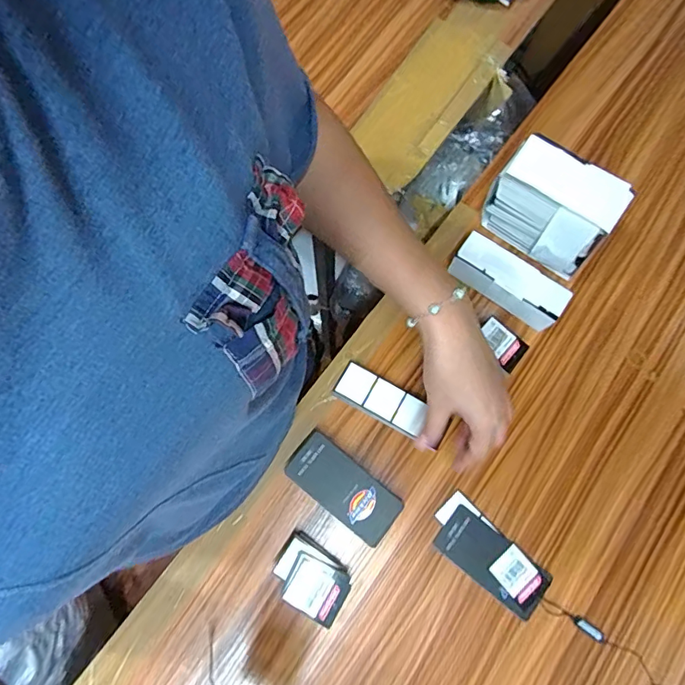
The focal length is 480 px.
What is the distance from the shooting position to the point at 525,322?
20.32 inches

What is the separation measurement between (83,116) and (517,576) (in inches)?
19.33

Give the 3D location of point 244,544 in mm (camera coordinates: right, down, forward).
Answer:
(-94, 195, 459)

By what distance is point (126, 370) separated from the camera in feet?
0.599

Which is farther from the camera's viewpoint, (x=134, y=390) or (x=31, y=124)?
(x=134, y=390)

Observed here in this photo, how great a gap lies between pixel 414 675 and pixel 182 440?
14.03 inches

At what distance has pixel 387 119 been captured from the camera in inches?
23.00

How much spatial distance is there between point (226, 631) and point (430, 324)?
13.51 inches

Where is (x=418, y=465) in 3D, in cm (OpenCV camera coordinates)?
(7.6, 12.4, 47.8)

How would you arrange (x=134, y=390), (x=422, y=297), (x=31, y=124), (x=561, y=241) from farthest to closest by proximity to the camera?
(x=561, y=241), (x=422, y=297), (x=134, y=390), (x=31, y=124)

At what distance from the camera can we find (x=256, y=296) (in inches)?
7.69

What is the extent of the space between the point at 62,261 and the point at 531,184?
426 millimetres

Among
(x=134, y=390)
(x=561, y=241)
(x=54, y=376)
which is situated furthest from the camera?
(x=561, y=241)

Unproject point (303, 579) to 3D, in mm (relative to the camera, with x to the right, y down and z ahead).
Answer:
(-35, 211, 424)

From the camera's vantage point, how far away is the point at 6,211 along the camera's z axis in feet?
0.437

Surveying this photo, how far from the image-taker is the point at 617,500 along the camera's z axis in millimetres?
489

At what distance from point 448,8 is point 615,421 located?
567 mm

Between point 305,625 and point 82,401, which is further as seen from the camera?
point 305,625

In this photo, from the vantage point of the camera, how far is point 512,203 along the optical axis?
49.3 centimetres

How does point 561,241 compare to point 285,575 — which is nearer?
point 285,575

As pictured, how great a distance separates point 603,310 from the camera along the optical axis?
20.99 inches

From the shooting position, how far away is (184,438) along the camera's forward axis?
216 mm

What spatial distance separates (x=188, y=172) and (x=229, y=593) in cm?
41.4
